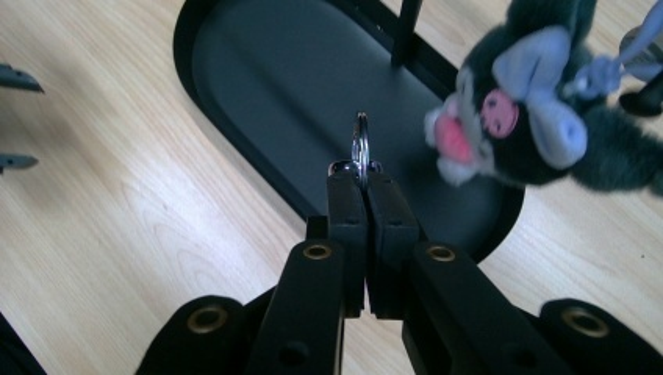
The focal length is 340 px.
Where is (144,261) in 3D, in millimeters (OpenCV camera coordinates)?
(-148, 59, 269)

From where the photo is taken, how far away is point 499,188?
0.257 meters

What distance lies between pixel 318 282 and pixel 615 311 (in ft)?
0.927

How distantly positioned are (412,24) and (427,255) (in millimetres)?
200

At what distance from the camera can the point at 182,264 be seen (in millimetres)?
267

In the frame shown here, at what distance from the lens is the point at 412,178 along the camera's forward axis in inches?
10.31

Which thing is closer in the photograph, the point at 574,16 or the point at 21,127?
the point at 574,16

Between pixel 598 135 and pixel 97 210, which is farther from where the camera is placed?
pixel 97 210

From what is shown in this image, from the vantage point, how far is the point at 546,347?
49mm

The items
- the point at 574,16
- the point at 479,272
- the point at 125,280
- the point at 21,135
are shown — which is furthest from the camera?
the point at 21,135

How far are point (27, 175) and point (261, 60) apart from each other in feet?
0.727

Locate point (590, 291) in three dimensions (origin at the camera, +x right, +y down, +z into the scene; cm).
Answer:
(18.9, 7.6, 24.5)

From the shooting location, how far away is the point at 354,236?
0.078 meters

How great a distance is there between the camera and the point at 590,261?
24.8cm

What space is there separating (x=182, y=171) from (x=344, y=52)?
0.164 meters

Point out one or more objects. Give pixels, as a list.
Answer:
- dark grey plush toy [538,117]
- small metal key ring [360,149]

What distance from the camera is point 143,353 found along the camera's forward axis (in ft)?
0.853

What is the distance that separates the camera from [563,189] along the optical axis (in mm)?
255
